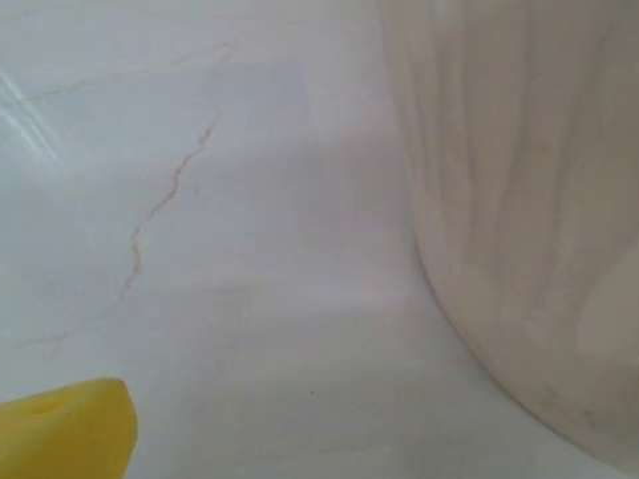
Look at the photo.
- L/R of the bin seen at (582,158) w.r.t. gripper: Right
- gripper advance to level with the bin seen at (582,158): 12 millimeters
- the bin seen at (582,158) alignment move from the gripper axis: 31 millimeters to the right; 42 millimeters up
